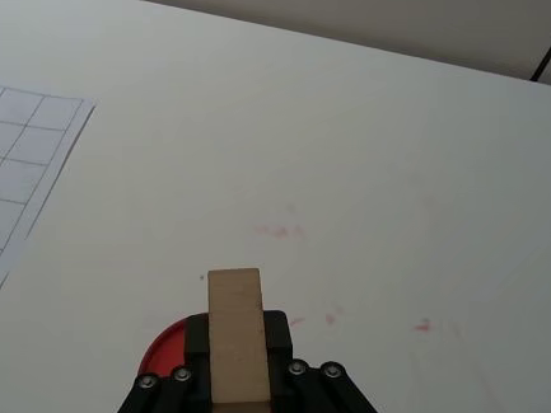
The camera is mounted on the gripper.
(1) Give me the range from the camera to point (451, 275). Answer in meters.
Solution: 0.265 m
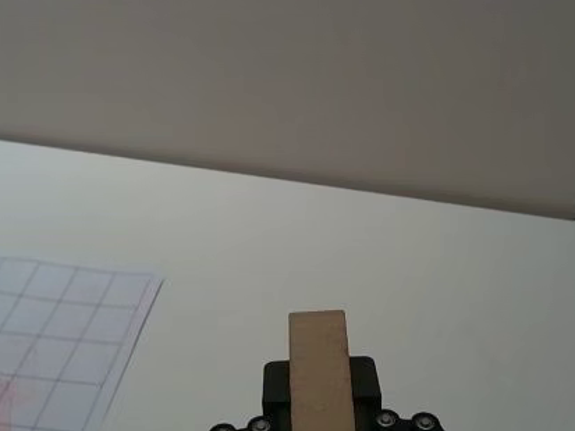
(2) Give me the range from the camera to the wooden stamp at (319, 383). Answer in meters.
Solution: 0.150 m
